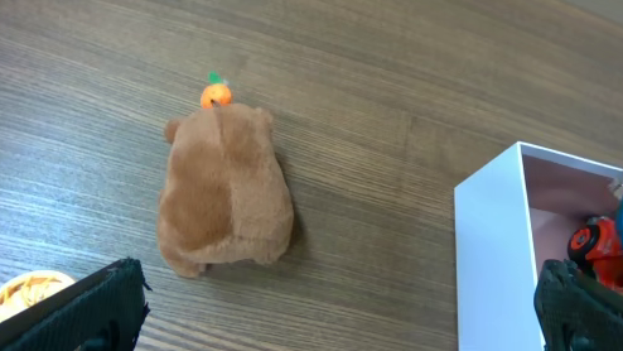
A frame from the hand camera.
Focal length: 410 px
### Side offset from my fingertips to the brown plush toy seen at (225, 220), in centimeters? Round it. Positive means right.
-6

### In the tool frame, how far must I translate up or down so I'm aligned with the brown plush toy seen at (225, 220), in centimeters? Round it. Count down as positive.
7

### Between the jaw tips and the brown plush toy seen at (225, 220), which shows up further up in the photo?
the brown plush toy seen at (225, 220)

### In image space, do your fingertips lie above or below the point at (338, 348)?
above

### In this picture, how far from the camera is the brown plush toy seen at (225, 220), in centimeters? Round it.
22

